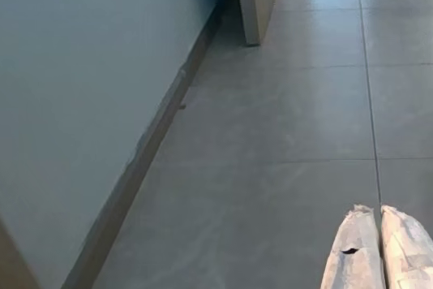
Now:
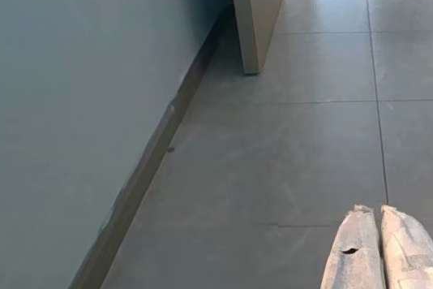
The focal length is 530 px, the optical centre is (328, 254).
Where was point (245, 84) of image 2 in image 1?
[247, 53]
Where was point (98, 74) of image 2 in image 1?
[124, 29]
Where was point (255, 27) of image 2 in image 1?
[256, 1]
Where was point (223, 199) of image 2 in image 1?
[231, 143]
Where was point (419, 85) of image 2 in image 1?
[404, 53]
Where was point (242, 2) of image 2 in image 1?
out of view
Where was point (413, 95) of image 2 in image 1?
[399, 60]
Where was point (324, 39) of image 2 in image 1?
[318, 15]
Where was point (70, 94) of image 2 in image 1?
[104, 43]
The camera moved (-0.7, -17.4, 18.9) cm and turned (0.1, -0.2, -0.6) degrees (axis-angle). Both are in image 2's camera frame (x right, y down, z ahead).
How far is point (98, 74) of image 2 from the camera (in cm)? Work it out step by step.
In image 1: (124, 29)
Lens distortion: small
Corrected for the turn = (124, 29) rotated by (-0.1, 0.2, 0.6) degrees = (129, 28)
Shift in y = 28 - 74 = -46 px
Pixels from centre = 28 - 254 = -226 px
Depth = (focal length * move down - pixels from centre * move ahead) / shift = (530 * (-17.4) - (-226) * 18.9) / (-46) = (-9222 - (-4271.4)) / (-46) = -4950.6 / (-46) = 107.6 cm
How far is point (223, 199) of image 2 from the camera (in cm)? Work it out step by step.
In image 1: (231, 143)
Lens distortion: small
Corrected for the turn = (231, 143) rotated by (-0.1, 0.2, 0.6) degrees = (234, 143)
Shift in y = 143 - 199 = -56 px
Pixels from centre = 143 - 254 = -111 px
Depth = (focal length * move down - pixels from centre * move ahead) / shift = (530 * (-17.4) - (-111) * 18.9) / (-56) = (-9222 - (-2097.9)) / (-56) = -7124.1 / (-56) = 127.2 cm
